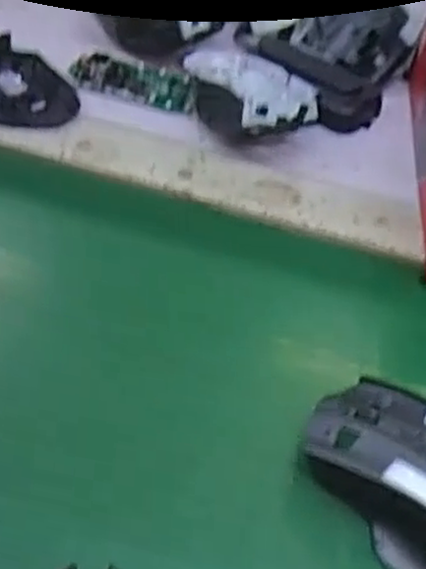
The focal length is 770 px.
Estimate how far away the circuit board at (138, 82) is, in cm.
56.1
